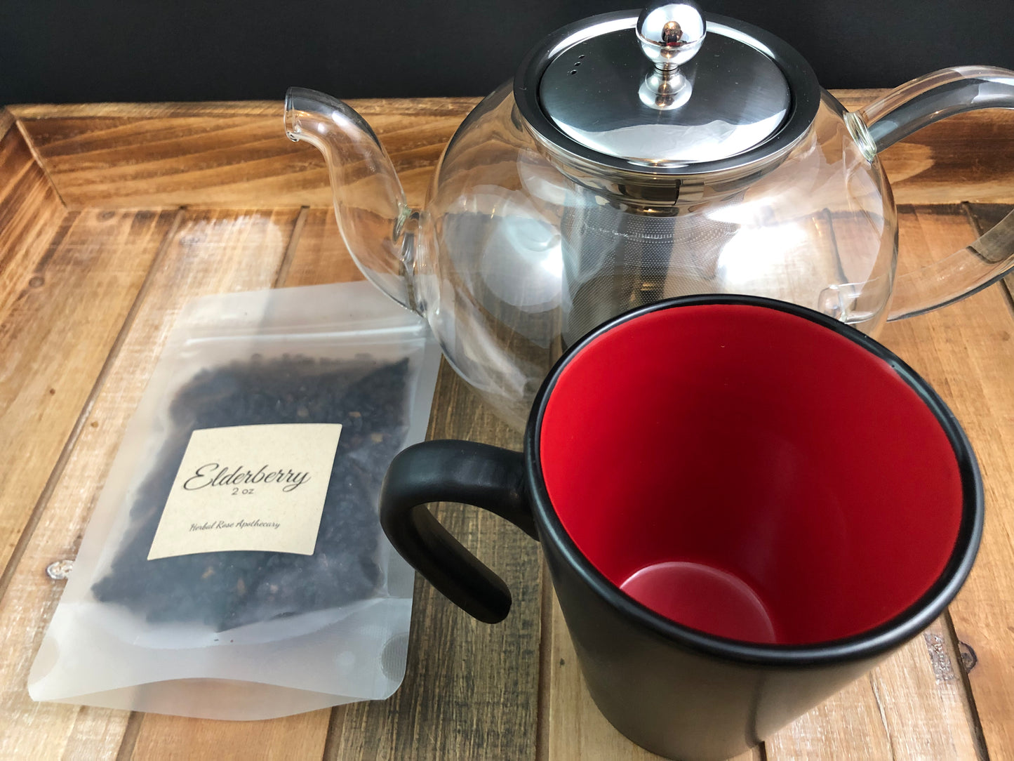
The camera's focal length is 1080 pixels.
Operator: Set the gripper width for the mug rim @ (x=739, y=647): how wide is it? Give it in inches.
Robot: About 3.9 in across.
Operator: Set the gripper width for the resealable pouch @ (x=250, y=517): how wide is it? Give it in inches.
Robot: About 4.2 in across.
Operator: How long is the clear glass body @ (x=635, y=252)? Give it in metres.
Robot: I'd say 0.146 m.
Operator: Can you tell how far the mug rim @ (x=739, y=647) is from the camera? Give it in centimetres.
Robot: 21.9 cm or so.
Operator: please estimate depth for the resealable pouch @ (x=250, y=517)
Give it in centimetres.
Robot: Around 35.6 cm.
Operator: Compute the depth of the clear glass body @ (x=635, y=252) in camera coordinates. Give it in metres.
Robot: Somewhere near 0.316 m.
